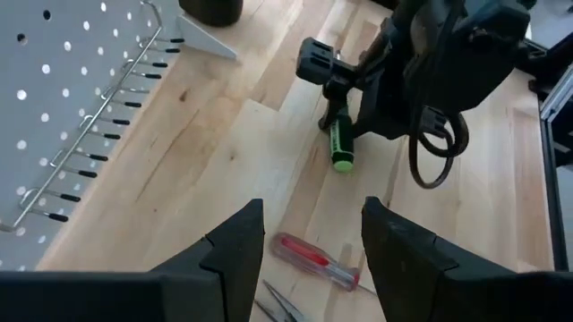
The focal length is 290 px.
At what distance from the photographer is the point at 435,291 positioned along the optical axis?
6.1 cm

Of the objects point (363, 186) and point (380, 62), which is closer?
point (380, 62)

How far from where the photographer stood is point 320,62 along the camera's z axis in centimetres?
31.0

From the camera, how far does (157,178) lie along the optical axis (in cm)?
31.2

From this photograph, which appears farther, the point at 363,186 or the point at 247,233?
the point at 363,186

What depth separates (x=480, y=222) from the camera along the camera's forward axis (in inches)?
14.78

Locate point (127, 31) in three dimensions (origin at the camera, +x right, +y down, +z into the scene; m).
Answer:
(-0.150, -0.123, 0.268)

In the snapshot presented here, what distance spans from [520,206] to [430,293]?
449 millimetres

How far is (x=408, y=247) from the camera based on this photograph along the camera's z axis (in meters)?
0.07

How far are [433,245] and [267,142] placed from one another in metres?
0.30

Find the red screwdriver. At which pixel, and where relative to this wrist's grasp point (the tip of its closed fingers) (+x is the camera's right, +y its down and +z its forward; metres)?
[312, 259], offset (0.014, 0.076, 0.176)

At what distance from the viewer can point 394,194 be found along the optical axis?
0.37m

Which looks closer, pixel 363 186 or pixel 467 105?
pixel 467 105

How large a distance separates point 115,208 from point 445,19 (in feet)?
1.08

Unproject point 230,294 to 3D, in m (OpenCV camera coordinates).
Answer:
(-0.013, 0.029, 0.064)

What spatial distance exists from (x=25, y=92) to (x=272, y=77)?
0.28 m

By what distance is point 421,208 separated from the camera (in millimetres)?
365

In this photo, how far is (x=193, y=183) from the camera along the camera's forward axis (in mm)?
318
